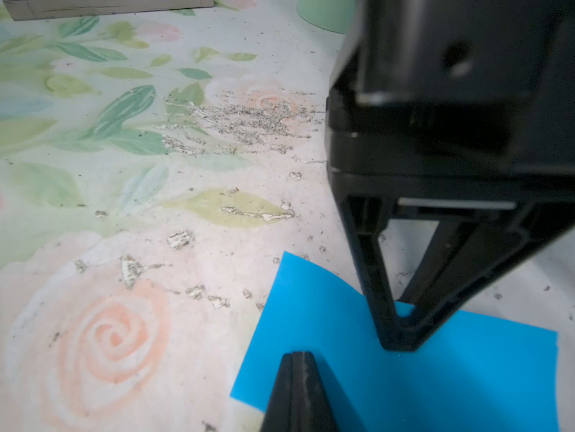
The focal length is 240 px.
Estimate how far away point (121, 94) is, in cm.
17.6
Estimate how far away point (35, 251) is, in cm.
11.0
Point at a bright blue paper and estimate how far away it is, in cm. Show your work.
Location: (478, 380)
Opposite edges: (257, 326), (556, 415)
Size in pixels = sqrt((556 - 257)**2 + (415 - 326)**2) = 312 px
Actual size ~ 13.3 cm
Distance from the camera = focal length * actual size / size in pixels = 240 * 13.3 / 312 = 10.2 cm
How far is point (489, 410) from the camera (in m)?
0.099
